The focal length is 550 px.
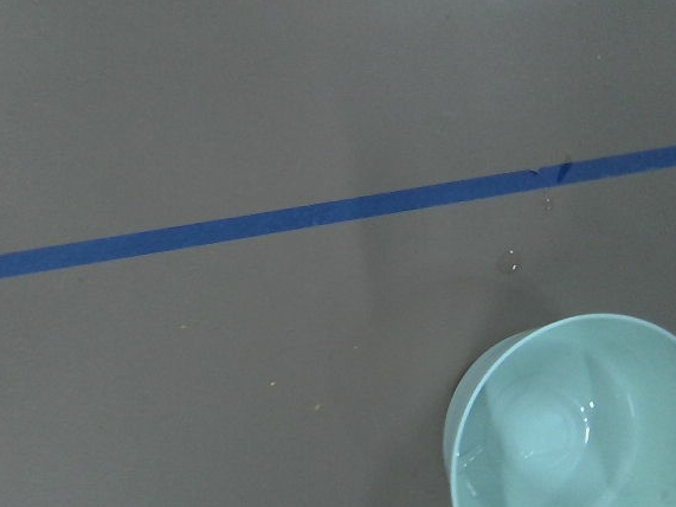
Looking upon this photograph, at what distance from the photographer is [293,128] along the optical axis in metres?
0.261

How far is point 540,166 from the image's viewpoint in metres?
0.278

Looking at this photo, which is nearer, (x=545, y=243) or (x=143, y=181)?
(x=143, y=181)

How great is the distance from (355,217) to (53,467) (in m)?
0.177

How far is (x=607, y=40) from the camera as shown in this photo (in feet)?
0.940

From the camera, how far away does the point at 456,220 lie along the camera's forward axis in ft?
0.887

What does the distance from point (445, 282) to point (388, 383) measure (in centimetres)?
5.6

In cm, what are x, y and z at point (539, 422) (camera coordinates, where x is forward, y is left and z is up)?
(26.5, -9.7, -8.2)

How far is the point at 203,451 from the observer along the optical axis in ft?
0.819

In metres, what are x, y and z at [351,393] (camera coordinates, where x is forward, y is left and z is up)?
(0.259, -0.006, -0.067)

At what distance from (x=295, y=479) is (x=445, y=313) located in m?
0.106

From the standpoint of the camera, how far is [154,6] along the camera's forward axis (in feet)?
0.837

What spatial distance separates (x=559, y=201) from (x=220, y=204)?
0.550 feet

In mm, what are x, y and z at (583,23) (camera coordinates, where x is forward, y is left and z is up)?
(285, -126, 118)

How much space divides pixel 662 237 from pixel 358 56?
182 millimetres

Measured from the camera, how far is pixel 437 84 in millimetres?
272

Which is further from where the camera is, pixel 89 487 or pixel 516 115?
pixel 516 115

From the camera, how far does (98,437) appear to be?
0.244 m

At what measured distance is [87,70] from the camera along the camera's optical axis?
9.84 inches

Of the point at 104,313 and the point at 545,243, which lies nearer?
the point at 104,313

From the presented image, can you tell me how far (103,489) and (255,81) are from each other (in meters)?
0.199
